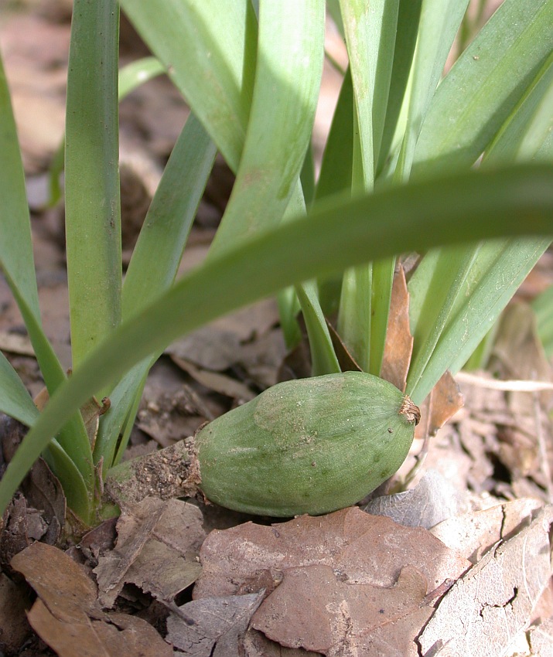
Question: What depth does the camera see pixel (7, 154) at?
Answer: approximately 12.3 centimetres

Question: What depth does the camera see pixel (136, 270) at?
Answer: approximately 14.7 centimetres

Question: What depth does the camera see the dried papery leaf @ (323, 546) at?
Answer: approximately 13.7 centimetres

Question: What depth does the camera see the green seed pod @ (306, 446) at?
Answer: approximately 13.2 centimetres

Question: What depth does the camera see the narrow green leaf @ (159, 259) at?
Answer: approximately 14.7 centimetres

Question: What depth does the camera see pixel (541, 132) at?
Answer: approximately 13.5 centimetres

